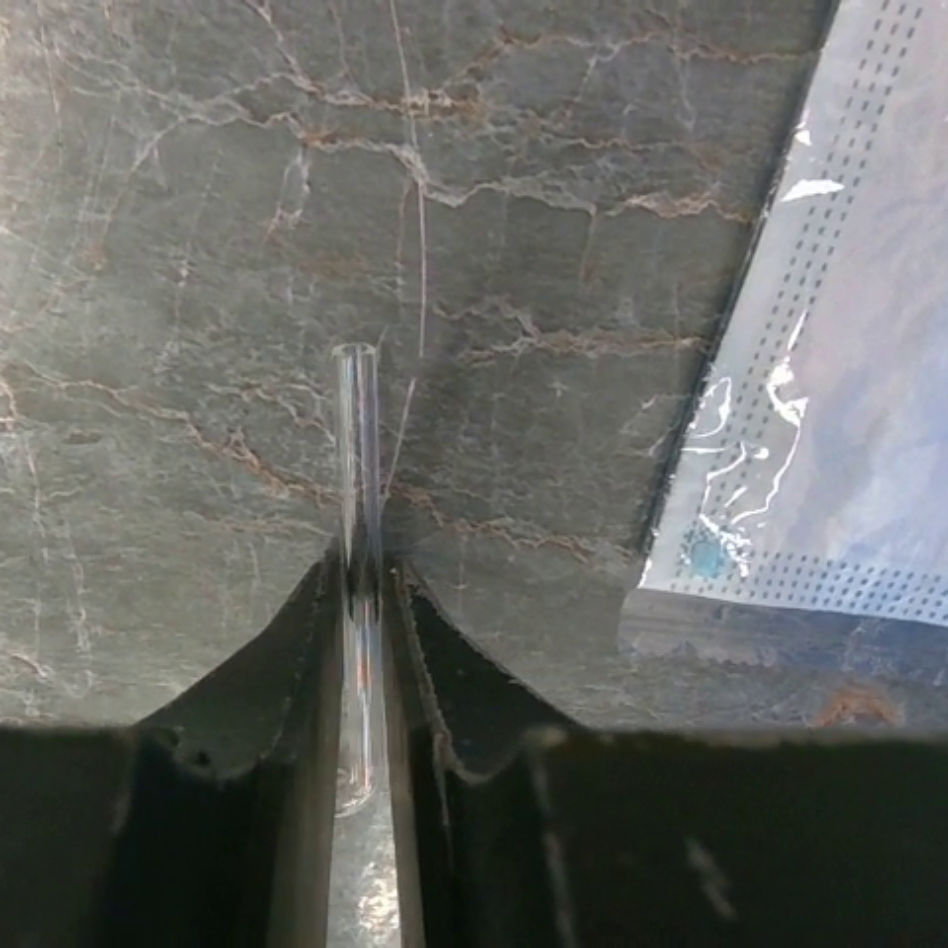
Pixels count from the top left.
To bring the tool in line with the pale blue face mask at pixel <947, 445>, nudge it right.
